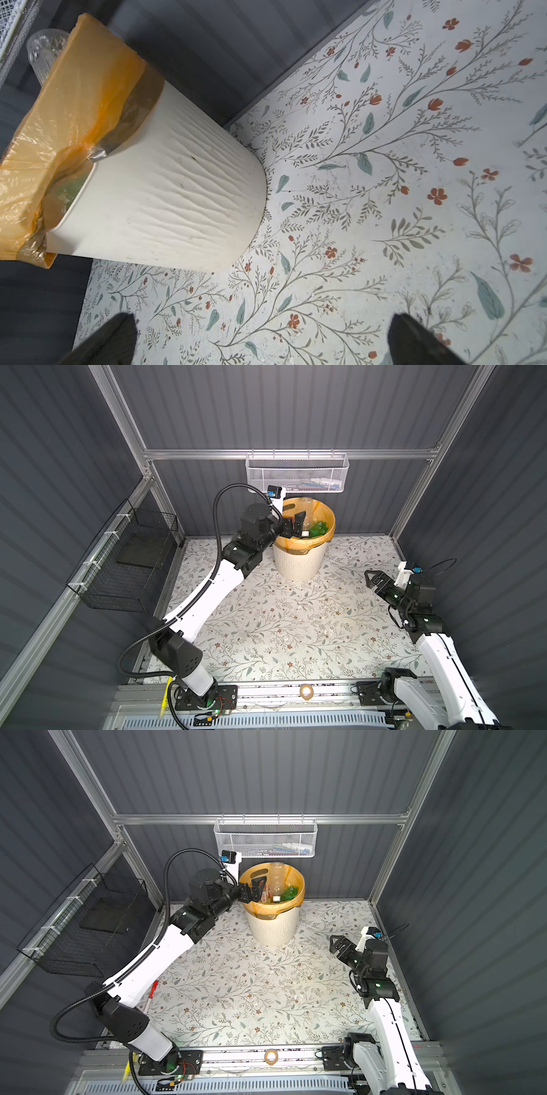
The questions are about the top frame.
Work out how the tool tip must move in its own frame to touch the orange liner located at (63,111). Measure in inches. Answer in JSON. Positive means right and up and forward. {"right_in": -6.2, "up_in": 1.5, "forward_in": 6.0}
